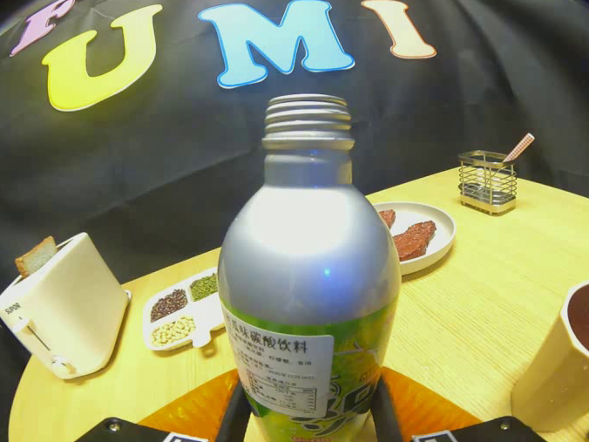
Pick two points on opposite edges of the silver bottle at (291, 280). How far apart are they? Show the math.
Real span: about 5.7 cm
Edges: (221, 295), (397, 258)
Span in pixels = sqrt((397 - 221)^2 + (295 - 258)^2) = 180 px
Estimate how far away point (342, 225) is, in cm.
7.9
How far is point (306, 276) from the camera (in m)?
0.075
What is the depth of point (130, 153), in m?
0.424
